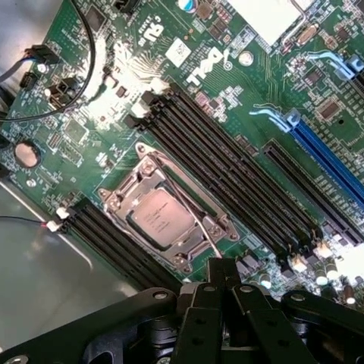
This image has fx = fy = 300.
Operator: Relative to the metal-framed socket at <169, 220>, how far back does the surface at <23, 180> sit?
A. 3.2 inches B. 1.7 inches C. 0.8 inches D. 6.4 inches
Robot: B. 1.7 inches
Operator: Relative to the surface at <315, 12>, how far back does the surface at <73, 292> sit?
A. 3.9 inches B. 2.5 inches
Robot: A. 3.9 inches
Operator: Relative to the surface at <150, 67>, how far back does the green motherboard at <86, 133> sit?
A. 0.4 inches B. 0.7 inches C. 1.4 inches D. 2.8 inches
Robot: C. 1.4 inches
Operator: Relative to the surface at <120, 22>, how far back does the surface at <133, 218> sit?
A. 1.1 inches B. 2.1 inches
Robot: B. 2.1 inches
